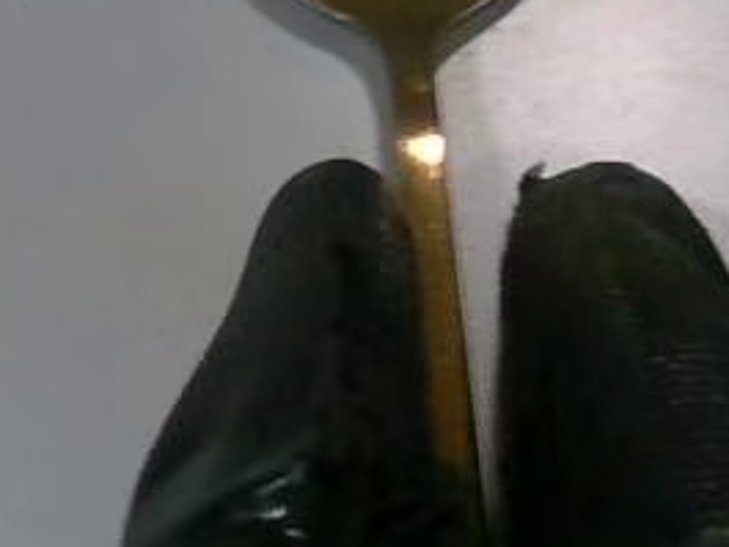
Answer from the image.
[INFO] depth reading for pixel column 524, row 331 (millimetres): 86
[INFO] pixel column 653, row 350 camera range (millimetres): 70
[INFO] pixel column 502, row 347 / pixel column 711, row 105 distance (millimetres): 36
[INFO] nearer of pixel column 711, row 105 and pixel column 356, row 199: pixel column 356, row 199
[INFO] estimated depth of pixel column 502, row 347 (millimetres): 93
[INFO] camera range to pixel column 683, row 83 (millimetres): 110
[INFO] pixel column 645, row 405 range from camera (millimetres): 68
